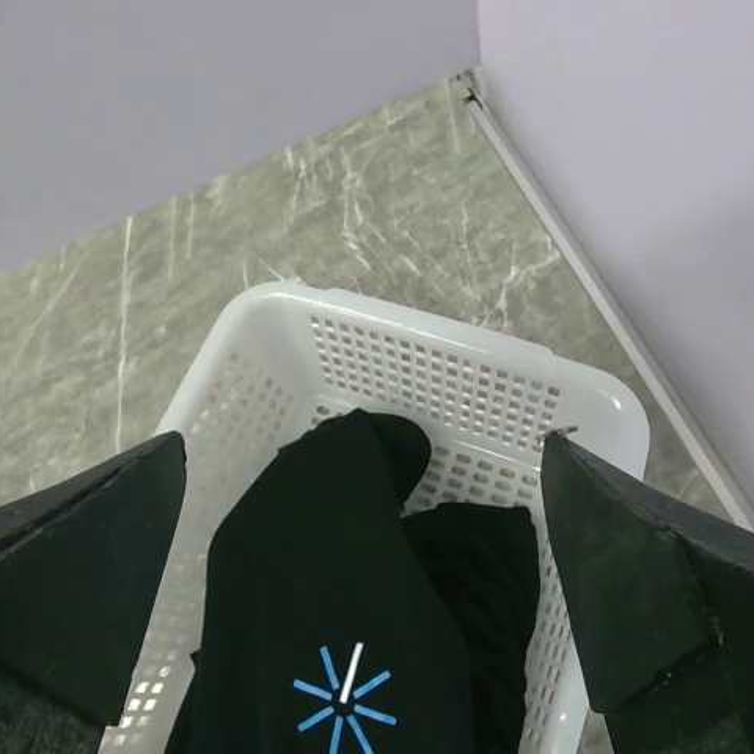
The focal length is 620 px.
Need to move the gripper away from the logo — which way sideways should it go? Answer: right
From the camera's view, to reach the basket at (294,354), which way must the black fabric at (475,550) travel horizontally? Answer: left
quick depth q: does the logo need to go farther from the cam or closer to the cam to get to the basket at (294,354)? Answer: farther
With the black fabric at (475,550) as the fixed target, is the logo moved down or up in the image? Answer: up
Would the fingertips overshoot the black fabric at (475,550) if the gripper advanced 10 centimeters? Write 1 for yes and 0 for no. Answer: 1
